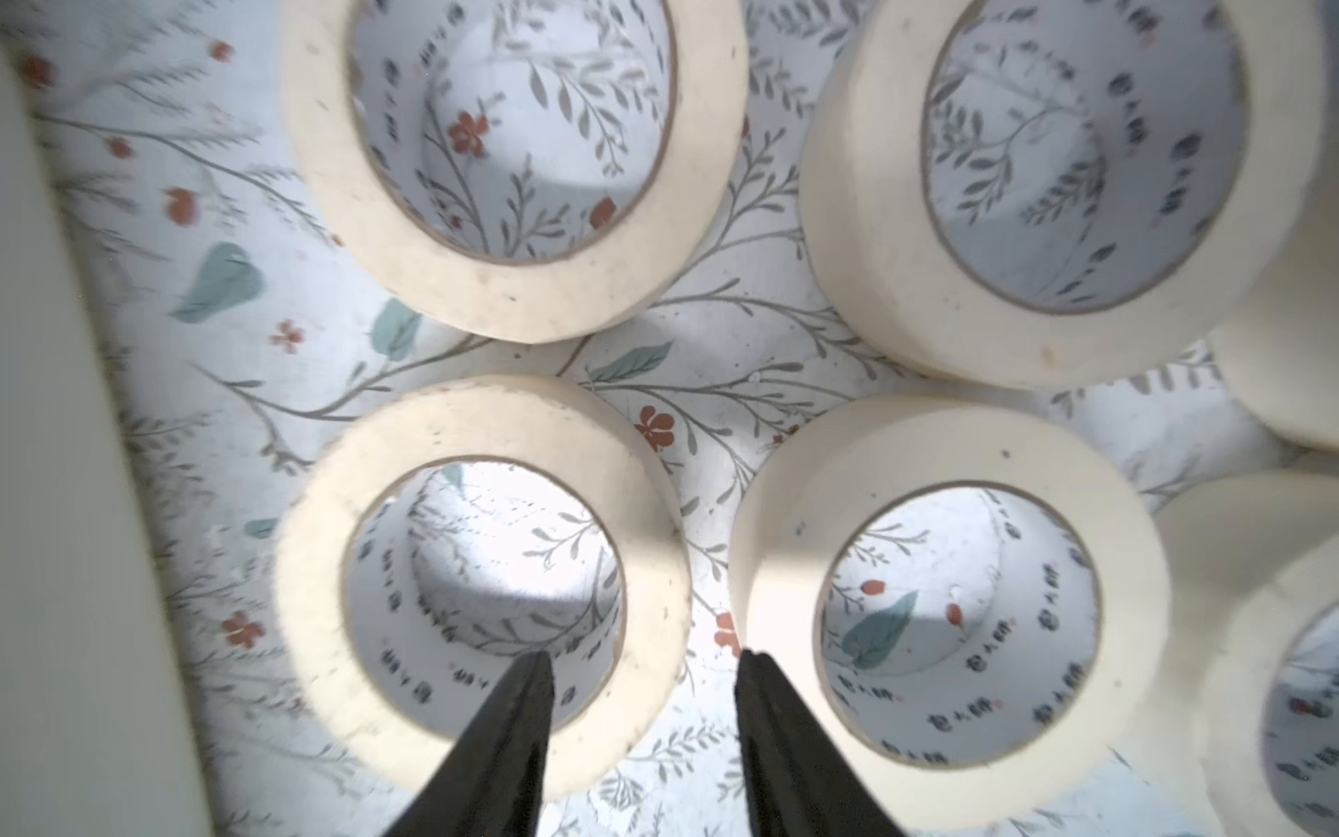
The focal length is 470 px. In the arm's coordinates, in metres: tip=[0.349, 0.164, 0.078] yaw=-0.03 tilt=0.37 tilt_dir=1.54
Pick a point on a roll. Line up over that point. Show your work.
Roll: at (532, 425)
Going straight down, the gripper lands at: (652, 593)
Gap right in the picture ~ -0.031 m
Gap up in the picture ~ 0.044 m
Picture right, in the arm's axes = (cos(yaw), sin(yaw)) = (cos(-0.03), sin(-0.03)) = (1.000, -0.030)
Picture up, in the arm's axes = (-sin(yaw), cos(yaw)) = (0.030, 1.000)
Move = gap right * picture right + gap up * picture up = -0.031 * (1.000, -0.030) + 0.044 * (0.030, 1.000) = (-0.030, 0.045) m
Target = tip + move = (0.349, 0.164) + (-0.030, 0.045) = (0.319, 0.209) m
Length of the move = sqrt((-0.030)**2 + 0.045**2) = 0.054 m
Already lined up (within 0.02 m)? 0.054 >= 0.02, so no
